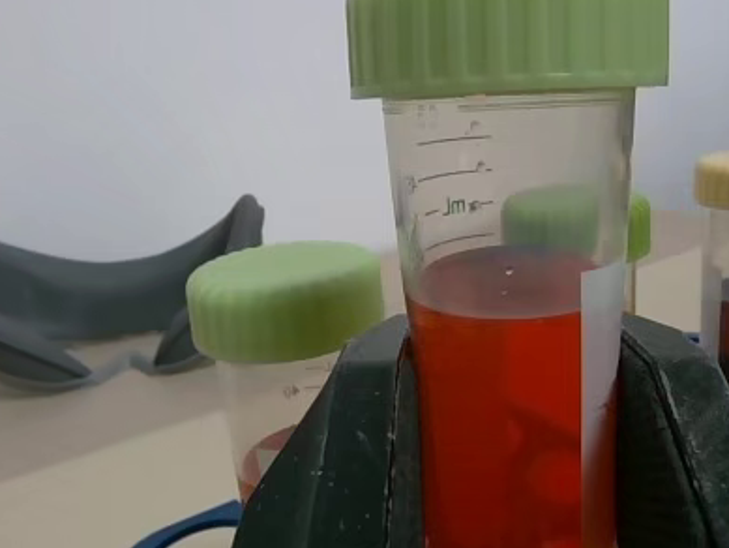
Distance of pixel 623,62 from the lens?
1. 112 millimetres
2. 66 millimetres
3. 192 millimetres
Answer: 2
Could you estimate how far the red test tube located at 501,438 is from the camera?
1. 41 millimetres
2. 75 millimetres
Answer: 2
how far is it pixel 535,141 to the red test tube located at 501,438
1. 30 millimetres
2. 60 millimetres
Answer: 1
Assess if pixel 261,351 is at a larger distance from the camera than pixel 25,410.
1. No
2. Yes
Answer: 1
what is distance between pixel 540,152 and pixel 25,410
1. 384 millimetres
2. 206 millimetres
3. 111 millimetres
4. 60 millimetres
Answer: 1
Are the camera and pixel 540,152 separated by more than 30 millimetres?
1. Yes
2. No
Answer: 1
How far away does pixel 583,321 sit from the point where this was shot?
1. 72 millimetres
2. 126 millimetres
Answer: 1
